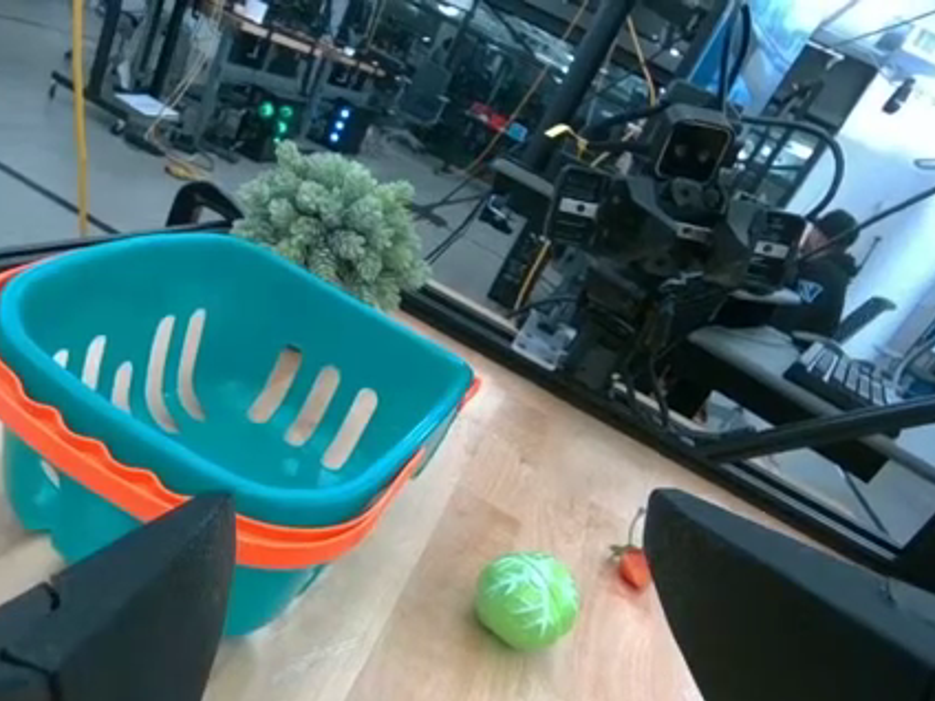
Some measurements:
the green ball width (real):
5 cm
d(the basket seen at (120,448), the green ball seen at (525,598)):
21 cm
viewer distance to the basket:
22 cm
